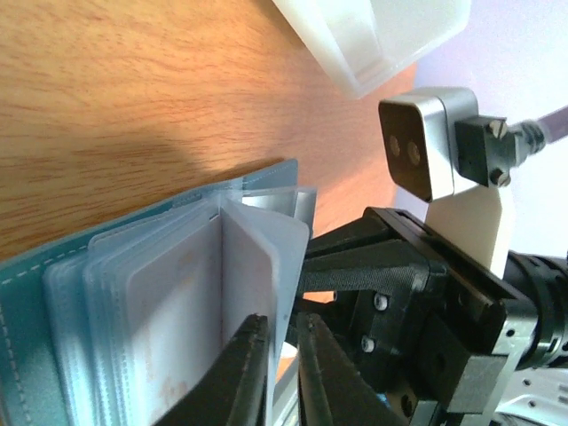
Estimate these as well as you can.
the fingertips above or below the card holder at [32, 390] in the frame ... Above.
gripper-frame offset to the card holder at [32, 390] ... Left 0.060 m, then down 0.003 m, then back 0.016 m.
